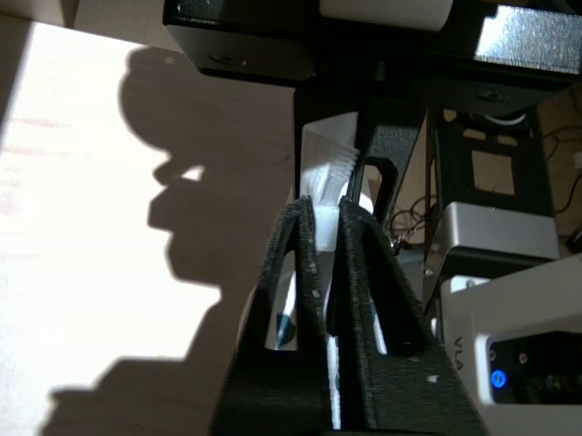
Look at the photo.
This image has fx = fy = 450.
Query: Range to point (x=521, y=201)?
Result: Close to 53.3 cm.
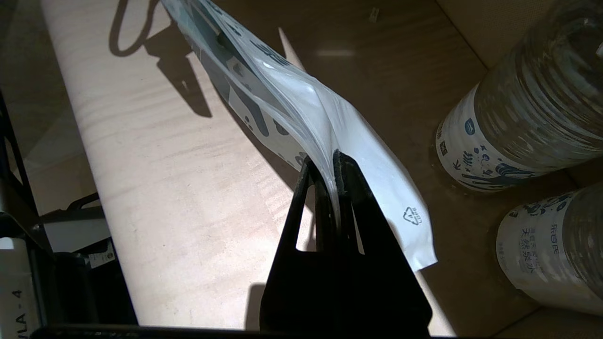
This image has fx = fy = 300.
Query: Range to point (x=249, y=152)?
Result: Close to 25.2 cm.
